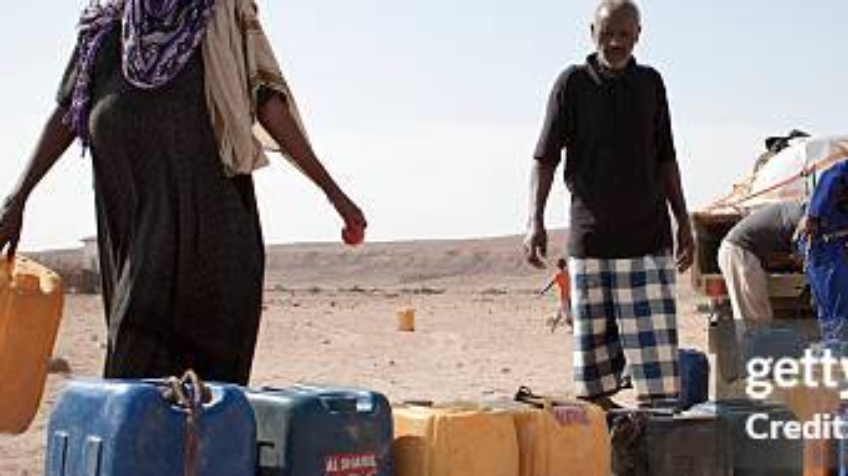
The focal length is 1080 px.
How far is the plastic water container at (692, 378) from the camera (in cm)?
624.8
